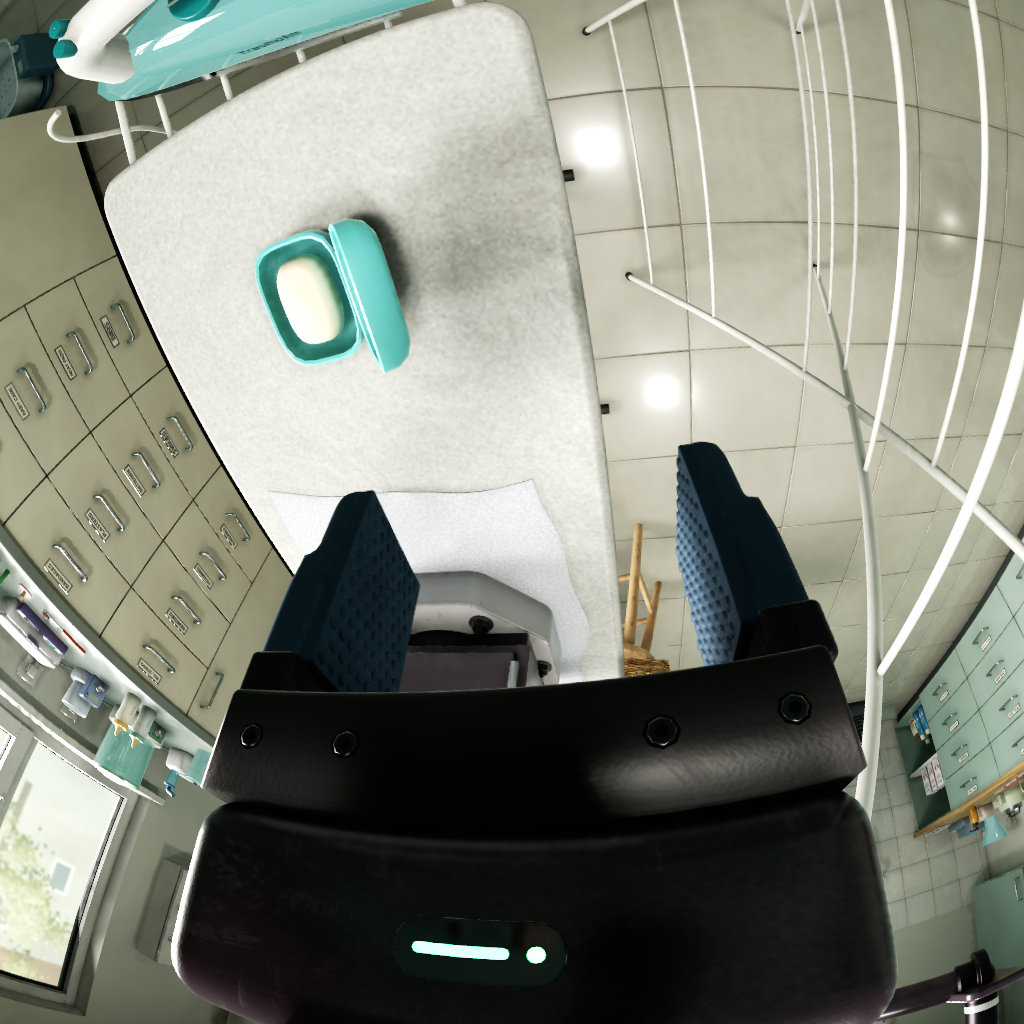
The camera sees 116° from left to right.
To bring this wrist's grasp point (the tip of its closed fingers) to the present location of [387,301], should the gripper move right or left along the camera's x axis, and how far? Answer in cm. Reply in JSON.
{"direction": "left", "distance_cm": 7.6}

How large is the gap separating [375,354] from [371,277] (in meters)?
0.078

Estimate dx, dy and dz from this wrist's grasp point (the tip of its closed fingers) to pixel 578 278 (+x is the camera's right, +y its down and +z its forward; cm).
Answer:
(4.0, -16.3, 18.8)

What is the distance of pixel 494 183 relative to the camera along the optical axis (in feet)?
0.905

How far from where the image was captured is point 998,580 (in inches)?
61.04

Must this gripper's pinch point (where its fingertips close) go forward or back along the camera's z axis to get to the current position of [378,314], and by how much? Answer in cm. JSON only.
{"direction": "forward", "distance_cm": 13.3}

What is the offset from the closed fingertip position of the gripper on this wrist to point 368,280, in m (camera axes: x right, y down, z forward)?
(-0.085, -0.131, 0.120)

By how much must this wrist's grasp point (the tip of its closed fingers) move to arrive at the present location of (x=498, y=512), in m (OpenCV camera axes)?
(-0.018, -0.003, 0.330)

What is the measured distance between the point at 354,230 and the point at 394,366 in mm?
87

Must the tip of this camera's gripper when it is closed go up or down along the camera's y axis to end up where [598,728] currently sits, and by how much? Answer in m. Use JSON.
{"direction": "down", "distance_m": 0.024}

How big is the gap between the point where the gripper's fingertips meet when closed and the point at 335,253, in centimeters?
27.1

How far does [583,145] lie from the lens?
2.964ft

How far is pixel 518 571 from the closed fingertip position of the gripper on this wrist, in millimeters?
386

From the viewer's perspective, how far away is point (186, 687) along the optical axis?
1.270 metres

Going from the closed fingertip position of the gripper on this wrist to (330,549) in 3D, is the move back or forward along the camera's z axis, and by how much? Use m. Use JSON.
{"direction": "back", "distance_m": 0.023}

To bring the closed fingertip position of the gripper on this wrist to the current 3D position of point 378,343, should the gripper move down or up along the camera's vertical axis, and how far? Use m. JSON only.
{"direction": "up", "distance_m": 0.100}

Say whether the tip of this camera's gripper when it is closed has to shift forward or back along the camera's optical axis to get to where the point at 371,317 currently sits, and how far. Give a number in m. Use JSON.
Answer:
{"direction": "forward", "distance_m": 0.132}

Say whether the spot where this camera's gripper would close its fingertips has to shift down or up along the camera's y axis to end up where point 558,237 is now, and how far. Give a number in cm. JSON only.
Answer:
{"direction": "up", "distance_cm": 18.3}

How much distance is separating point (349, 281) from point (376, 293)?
0.228 ft

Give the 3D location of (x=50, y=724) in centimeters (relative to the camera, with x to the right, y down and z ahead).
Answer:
(-154.0, 70.9, 107.6)
